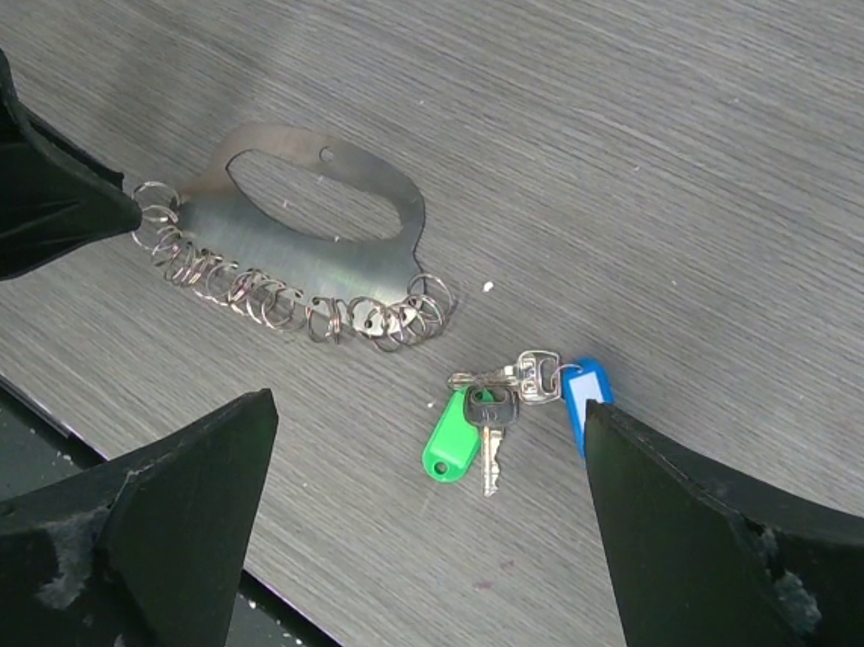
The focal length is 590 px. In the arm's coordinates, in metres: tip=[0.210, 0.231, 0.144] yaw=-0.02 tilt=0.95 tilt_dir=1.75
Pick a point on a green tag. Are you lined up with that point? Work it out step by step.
Green tag: pixel (450, 436)
Spot straight below the gripper: (504, 396)
Error right in the picture: about -0.026 m
Error up in the picture: about -0.020 m
Picture right, in the arm's axes = (cos(yaw), sin(yaw)) = (cos(-0.02), sin(-0.02)) = (1.000, -0.020)
Picture up, in the arm's axes = (-sin(yaw), cos(yaw)) = (0.020, 1.000)
Move = error right * picture right + error up * picture up = -0.026 * (1.000, -0.020) + (-0.020) * (0.020, 1.000) = (-0.026, -0.019) m
Target = tip + move = (0.210, 0.231) + (-0.026, -0.019) = (0.184, 0.212) m
Distance to move = sqrt((-0.026)^2 + (-0.019)^2) = 0.032 m
Lined up (within 0.02 m)? 0.032 >= 0.02, so no
